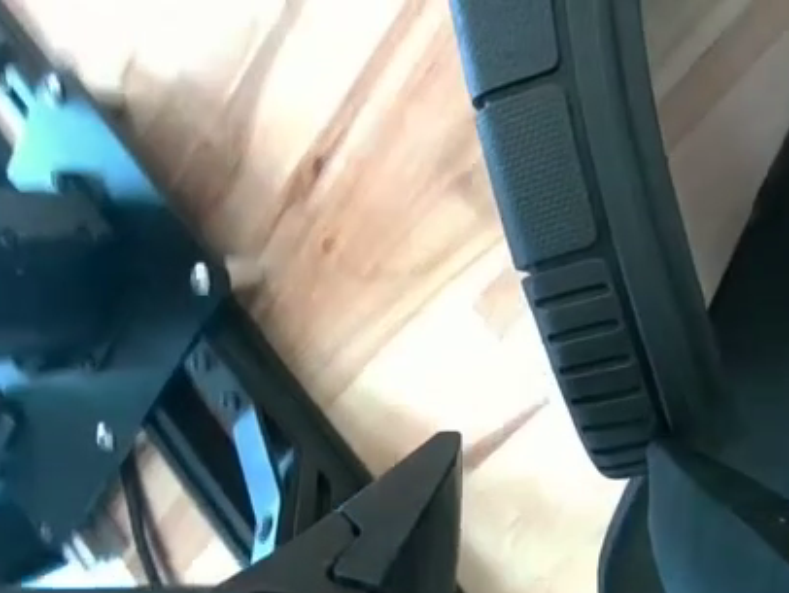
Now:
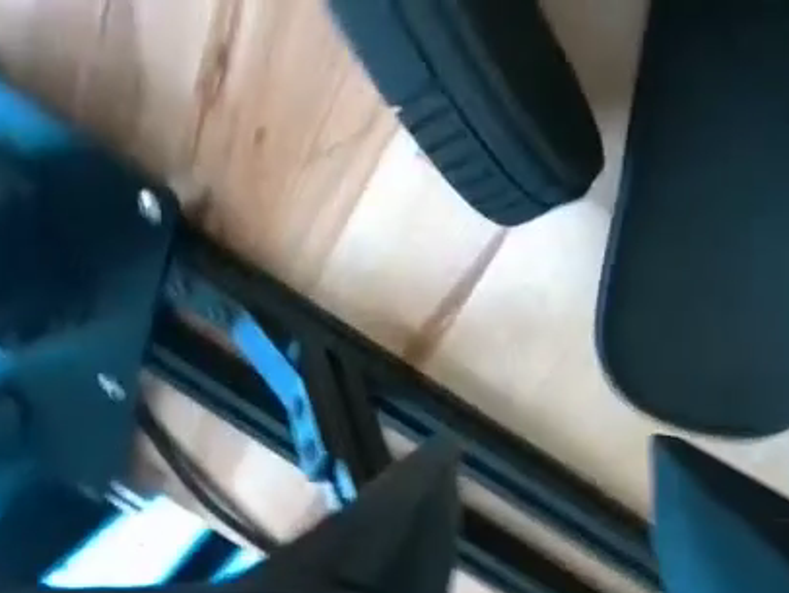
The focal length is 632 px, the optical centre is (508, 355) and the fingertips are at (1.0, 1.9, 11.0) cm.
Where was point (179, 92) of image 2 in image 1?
[271, 183]
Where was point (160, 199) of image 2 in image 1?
[213, 275]
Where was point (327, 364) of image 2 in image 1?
[314, 486]
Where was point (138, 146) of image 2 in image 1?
[217, 220]
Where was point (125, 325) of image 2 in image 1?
[138, 382]
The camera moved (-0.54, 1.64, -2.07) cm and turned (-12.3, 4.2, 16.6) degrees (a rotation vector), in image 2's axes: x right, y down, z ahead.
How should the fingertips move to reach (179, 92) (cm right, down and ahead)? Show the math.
In image 1: (271, 183)
Lens distortion: small
With the camera's turn undone = (271, 183) rotated by (12.3, -4.2, -16.6) degrees = (131, 113)
Shift in x = 131 - 179 = -48 px
Pixels from centre = 131 - 508 = -377 px
Depth = (focal length · move right - pixels from centre · move ahead) / shift = (632 · (-0.54) - (-377) · (-2.07)) / (-48) = (-341.28 - 780.39) / (-48) = -1121.67 / (-48) = 23.4 cm
Right of the camera ≈ -12.4 cm
Down from the camera ≈ -9.8 cm
Offset = (right, down, depth) - fingertips = (-12.4, -9.8, 23.4) - (1.0, 1.9, 11.0) = (-13.4, -11.7, 12.4) cm
Would the fingertips close on that exact spot? no
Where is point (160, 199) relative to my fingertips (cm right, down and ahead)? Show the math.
In image 1: (213, 275)
Lens distortion: small
With the camera's turn undone = (213, 275) rotated by (12.3, -4.2, -16.6) degrees = (110, 231)
Shift in x = 110 - 160 = -50 px
Pixels from centre = 110 - 508 = -398 px
Depth = (focal length · move right - pixels from centre · move ahead) / shift = (632 · (-0.54) - (-398) · (-2.07)) / (-50) = (-341.28 - 823.86) / (-50) = -1165.14 / (-50) = 23.3 cm
Right of the camera = (x - centre x) · depth / focal length = (160 - 508) · 23.3 / 632 = -12.8 cm
Down from the camera = (y - centre y) · depth / focal length = (199 - 355) · 23.3 / 632 = -5.8 cm
Offset = (right, down, depth) - fingertips = (-12.8, -5.8, 23.3) - (1.0, 1.9, 11.0) = (-13.8, -7.7, 12.3) cm
Would the fingertips close on that exact spot? no
